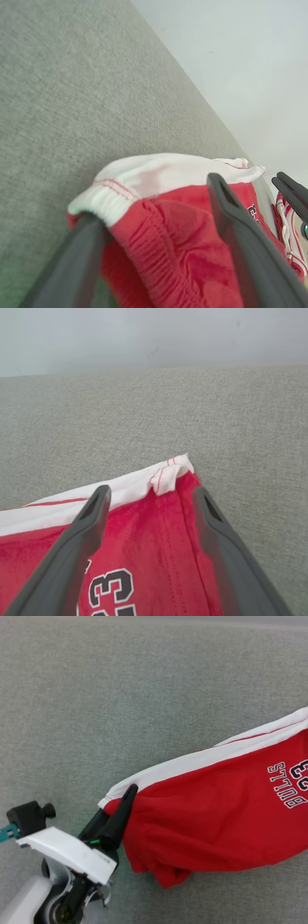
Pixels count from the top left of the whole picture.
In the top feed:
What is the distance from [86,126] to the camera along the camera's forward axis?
0.111 m

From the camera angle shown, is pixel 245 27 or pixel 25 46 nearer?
pixel 25 46

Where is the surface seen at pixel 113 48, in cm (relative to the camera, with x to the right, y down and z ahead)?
(-2.9, -7.7, 15.0)

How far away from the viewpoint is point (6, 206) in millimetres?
75

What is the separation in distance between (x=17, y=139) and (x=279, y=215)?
0.484m

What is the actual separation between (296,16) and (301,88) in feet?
0.740

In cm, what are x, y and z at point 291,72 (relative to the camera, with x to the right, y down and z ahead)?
(37.9, -22.6, 55.1)

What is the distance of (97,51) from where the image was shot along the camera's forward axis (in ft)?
0.445

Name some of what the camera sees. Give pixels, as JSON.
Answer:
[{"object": "garment", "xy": [143, 175]}]

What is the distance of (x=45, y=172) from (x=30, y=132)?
0.69 inches

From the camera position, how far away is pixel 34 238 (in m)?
0.079

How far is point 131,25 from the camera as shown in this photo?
18.6cm

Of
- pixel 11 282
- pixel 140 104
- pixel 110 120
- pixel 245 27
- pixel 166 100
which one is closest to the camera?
pixel 11 282

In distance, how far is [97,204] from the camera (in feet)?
0.251

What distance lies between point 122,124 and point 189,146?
0.084 meters

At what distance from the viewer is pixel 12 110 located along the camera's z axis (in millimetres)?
85

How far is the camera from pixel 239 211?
0.073 metres

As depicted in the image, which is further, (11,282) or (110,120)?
(110,120)
